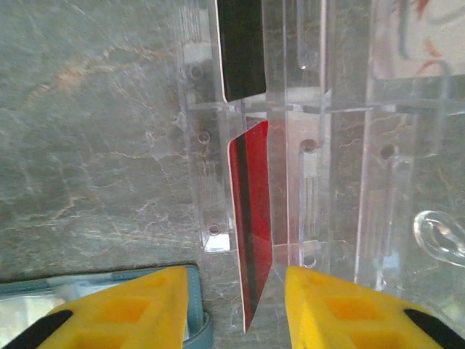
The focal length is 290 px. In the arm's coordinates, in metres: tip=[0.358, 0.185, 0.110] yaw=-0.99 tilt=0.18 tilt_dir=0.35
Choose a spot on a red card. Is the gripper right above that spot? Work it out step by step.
Red card: at (252, 218)
Spot straight below the gripper: (233, 241)
Gap right in the image ≈ 0.009 m
Gap up in the image ≈ 0.003 m
Image right, in the arm's axes = (cos(yaw), sin(yaw)) = (cos(-0.99), sin(-0.99)) = (0.549, -0.836)
Image up, in the arm's axes = (-sin(yaw), cos(yaw)) = (0.836, 0.549)
Move = gap right · image right + gap up · image up = 0.009 · (0.549, -0.836) + 0.003 · (0.836, 0.549) = (0.007, -0.006) m
New position = tip + move = (0.358, 0.185) + (0.007, -0.006) = (0.365, 0.179) m
Distance to move = √(0.007² + (-0.006)²) = 0.009 m
Lined up (within 0.02 m)? 0.009 < 0.02, so yes
